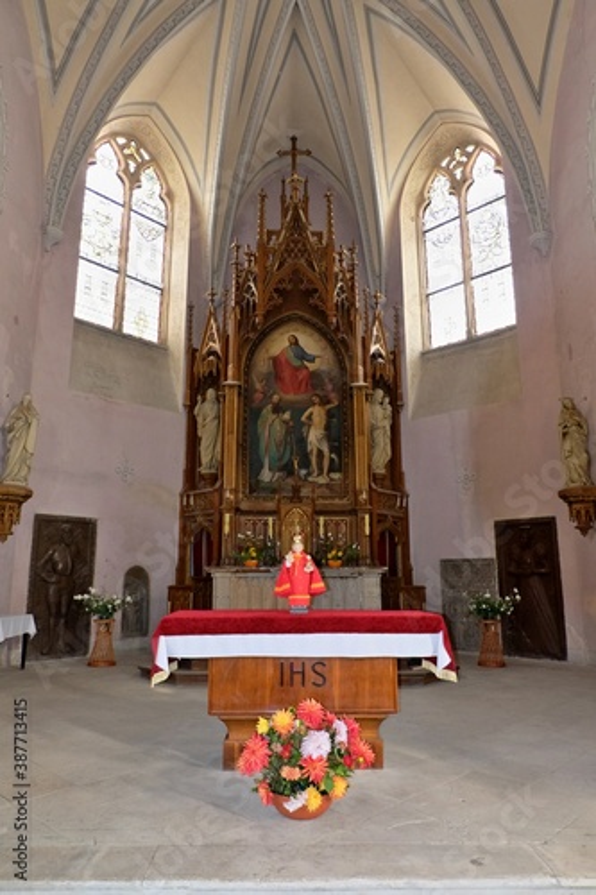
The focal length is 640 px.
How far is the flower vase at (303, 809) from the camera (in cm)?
407.4
